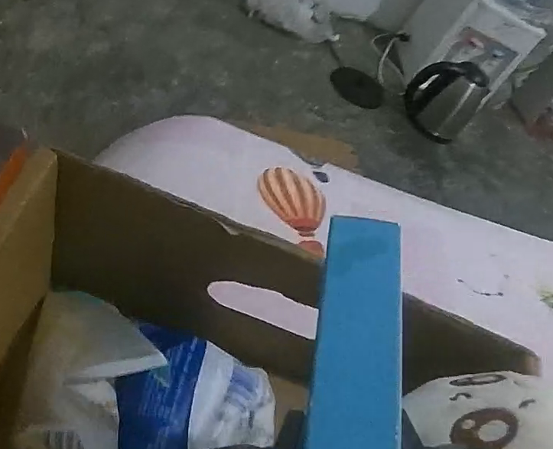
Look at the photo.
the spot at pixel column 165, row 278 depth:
12 inches
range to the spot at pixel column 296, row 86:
55 inches
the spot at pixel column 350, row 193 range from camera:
20 inches
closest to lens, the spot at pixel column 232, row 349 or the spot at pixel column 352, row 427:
the spot at pixel column 352, row 427
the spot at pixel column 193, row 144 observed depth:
18 inches
